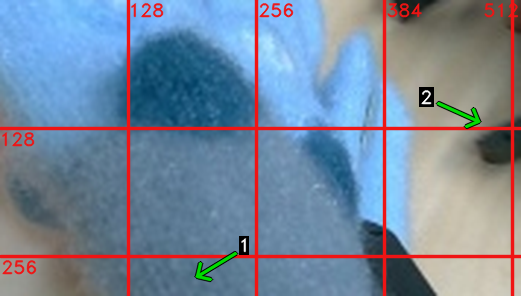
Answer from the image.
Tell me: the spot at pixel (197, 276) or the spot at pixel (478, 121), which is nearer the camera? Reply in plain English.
Of the two, the spot at pixel (197, 276) and the spot at pixel (478, 121), the one nearest the camera is the spot at pixel (197, 276).

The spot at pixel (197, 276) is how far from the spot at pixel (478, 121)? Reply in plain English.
A string stretched from the spot at pixel (478, 121) to the spot at pixel (197, 276) would measure 9.7 inches.

